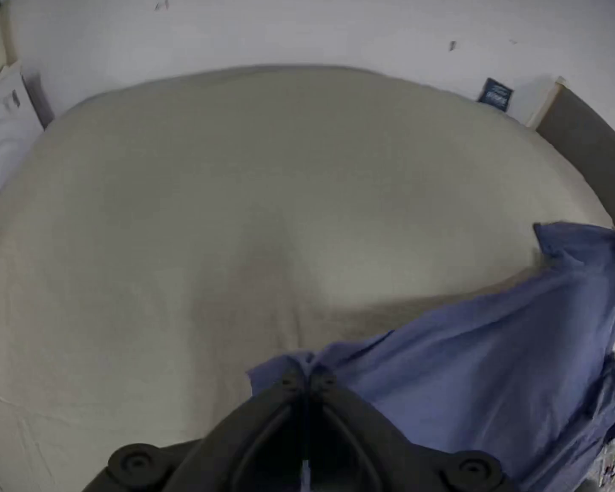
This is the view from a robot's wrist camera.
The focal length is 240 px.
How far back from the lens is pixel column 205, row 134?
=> 35.8 cm
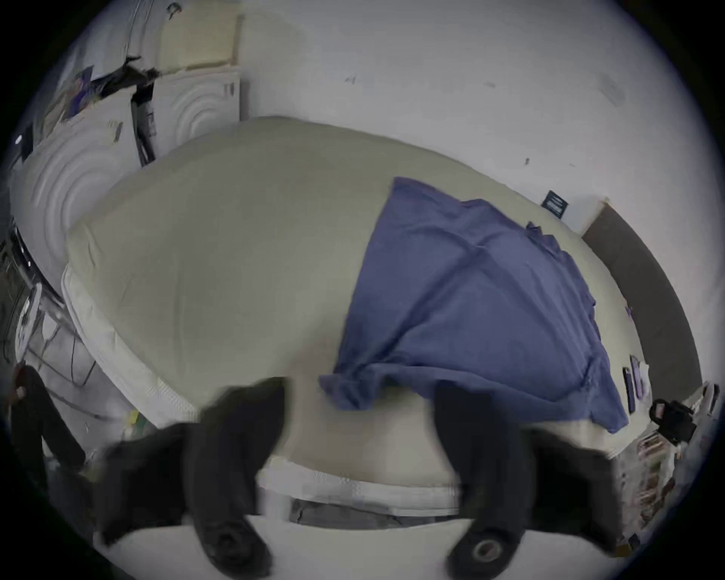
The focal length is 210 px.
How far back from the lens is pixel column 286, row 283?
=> 24.0 cm
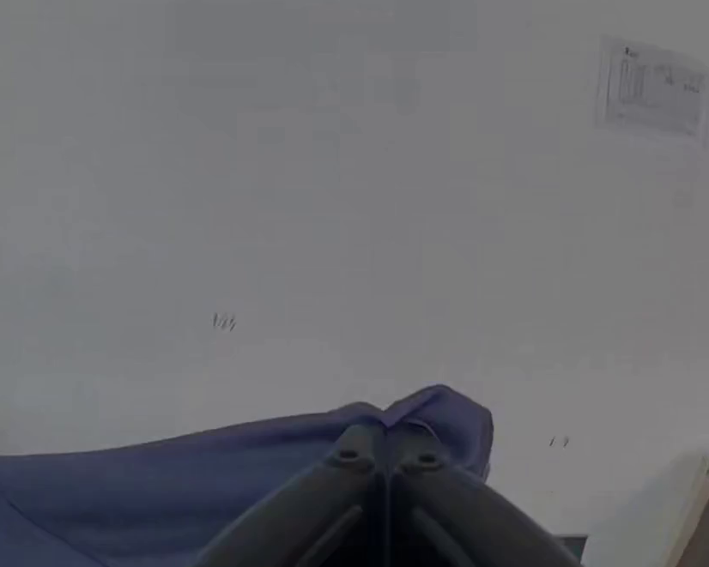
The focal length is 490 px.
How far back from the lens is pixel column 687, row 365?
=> 74.5 cm
